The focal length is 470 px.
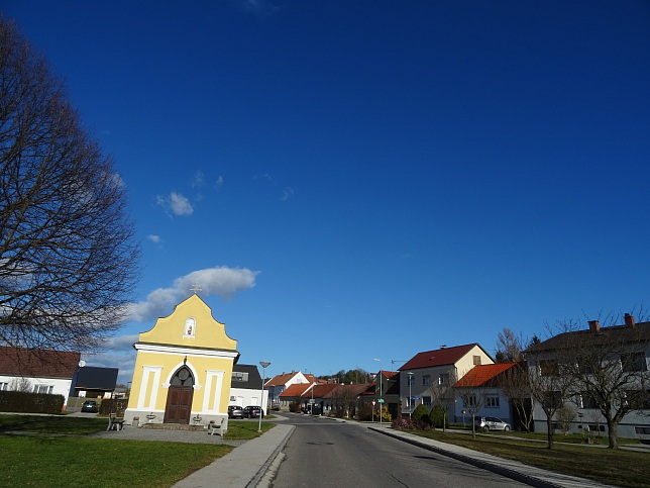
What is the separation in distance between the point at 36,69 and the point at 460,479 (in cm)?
1878

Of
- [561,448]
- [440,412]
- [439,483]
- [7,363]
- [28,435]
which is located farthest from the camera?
[7,363]

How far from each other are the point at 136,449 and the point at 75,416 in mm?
27177

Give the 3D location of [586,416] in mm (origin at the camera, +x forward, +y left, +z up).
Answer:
(40094, -22521, -14840)

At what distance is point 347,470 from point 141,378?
2015 centimetres

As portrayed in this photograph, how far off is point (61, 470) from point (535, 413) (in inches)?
1690

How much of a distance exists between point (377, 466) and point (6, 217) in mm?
14702

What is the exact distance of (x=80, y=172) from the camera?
16203 millimetres

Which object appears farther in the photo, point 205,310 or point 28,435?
point 205,310

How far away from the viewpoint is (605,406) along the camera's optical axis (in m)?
27.7

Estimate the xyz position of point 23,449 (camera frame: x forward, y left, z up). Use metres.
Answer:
(15.13, 9.78, -6.65)

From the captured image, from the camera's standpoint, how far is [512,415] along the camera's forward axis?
157ft

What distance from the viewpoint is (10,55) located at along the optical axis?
1521 centimetres

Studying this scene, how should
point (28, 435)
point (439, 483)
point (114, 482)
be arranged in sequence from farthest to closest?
point (28, 435) → point (439, 483) → point (114, 482)

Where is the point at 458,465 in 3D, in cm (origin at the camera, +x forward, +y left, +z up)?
(1694, -486, -803)

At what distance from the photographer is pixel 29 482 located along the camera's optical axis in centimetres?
980

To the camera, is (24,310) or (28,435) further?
(28,435)

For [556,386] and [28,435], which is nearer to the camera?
[28,435]

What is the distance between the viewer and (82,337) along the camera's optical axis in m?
16.6

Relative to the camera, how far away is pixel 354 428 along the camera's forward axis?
42.5 metres

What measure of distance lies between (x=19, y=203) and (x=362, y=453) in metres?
16.3

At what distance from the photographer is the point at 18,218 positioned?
15.3 metres

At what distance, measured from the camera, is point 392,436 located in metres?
32.2
